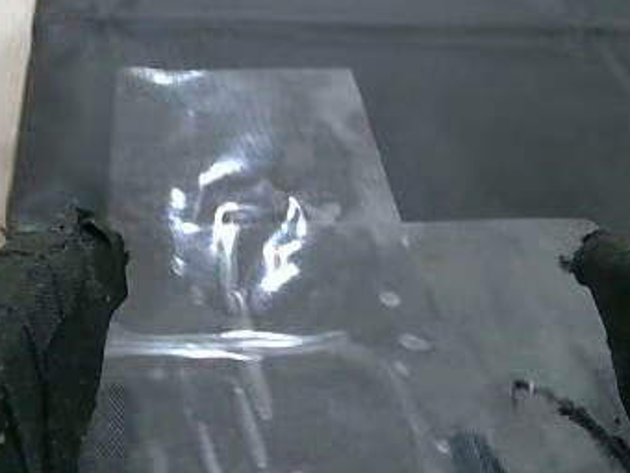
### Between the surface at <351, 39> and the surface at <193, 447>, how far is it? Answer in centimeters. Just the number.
14.1

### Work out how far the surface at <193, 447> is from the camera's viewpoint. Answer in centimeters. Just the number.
14.3

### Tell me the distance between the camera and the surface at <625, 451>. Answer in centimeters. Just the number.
15.1

